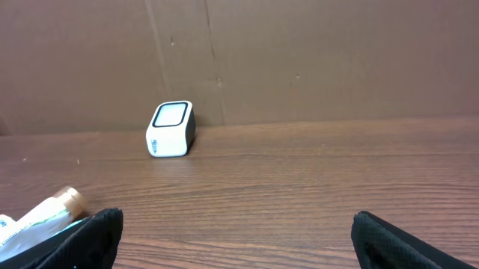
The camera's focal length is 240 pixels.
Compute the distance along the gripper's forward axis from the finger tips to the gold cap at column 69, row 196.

20.8 cm.

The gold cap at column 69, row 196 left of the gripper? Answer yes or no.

Yes.

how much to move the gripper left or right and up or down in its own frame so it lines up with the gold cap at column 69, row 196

24.8 cm left, then 16.0 cm down.

